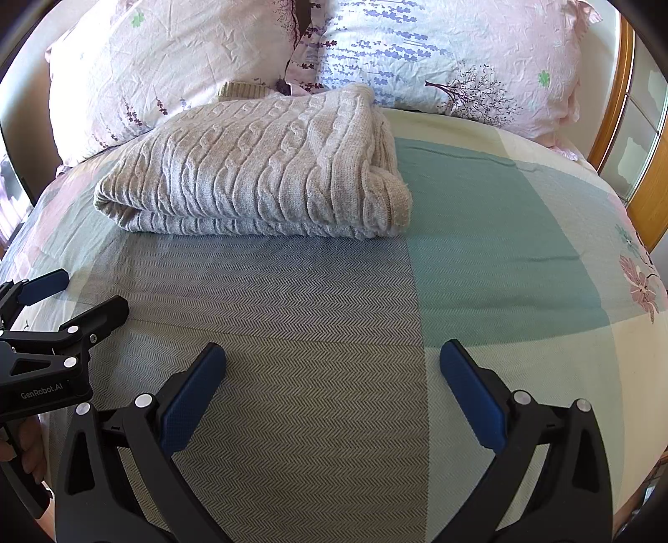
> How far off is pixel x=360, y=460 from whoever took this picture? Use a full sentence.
Pixel x=360, y=460 is at a depth of 0.099 m.
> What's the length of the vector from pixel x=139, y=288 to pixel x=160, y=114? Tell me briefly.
Straight-line distance, pixel x=139, y=288 to pixel x=160, y=114: 0.276 m.
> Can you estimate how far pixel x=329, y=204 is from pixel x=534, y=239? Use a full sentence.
distance from pixel x=534, y=239 to pixel x=329, y=204 is roughly 0.174 m
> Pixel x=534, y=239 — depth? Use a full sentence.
In camera coordinates, pixel x=534, y=239 has a depth of 0.167 m.
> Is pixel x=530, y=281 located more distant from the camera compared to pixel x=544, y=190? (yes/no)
No
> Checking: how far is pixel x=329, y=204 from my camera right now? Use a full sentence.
The z-distance from the camera to pixel x=329, y=204 is 0.132 m.
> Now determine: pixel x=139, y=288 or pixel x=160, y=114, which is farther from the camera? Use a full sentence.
As for pixel x=139, y=288 and pixel x=160, y=114, the farther away is pixel x=160, y=114.
